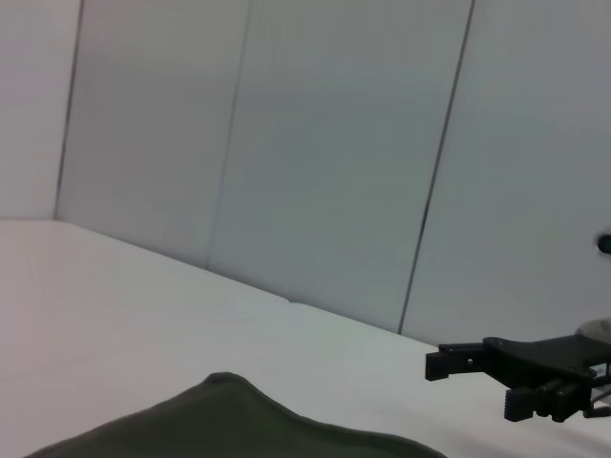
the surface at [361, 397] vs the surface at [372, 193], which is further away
The surface at [372, 193].
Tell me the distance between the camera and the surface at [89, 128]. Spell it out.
One hundred fifteen centimetres.
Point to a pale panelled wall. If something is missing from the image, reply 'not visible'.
[335, 144]
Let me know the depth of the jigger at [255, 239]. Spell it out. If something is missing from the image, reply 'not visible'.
not visible
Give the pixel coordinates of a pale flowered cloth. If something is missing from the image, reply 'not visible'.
not visible
